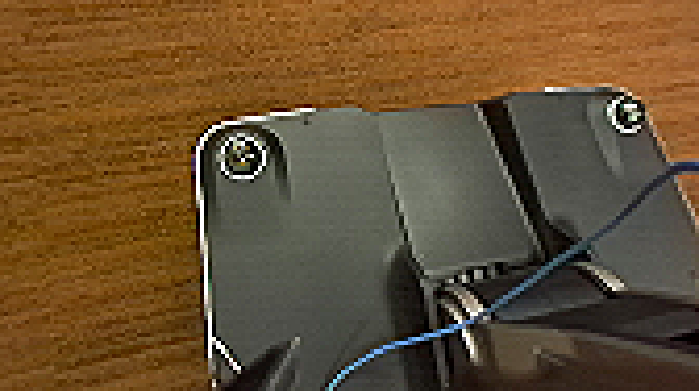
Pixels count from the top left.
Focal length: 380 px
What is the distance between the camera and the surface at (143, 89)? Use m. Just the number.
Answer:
0.708
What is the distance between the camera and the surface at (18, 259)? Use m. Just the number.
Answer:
0.604
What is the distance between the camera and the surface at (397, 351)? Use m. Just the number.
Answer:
0.404
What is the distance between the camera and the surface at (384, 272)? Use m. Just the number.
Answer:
0.432
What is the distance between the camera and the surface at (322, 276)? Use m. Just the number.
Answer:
0.424
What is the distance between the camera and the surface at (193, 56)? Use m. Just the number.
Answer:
0.742
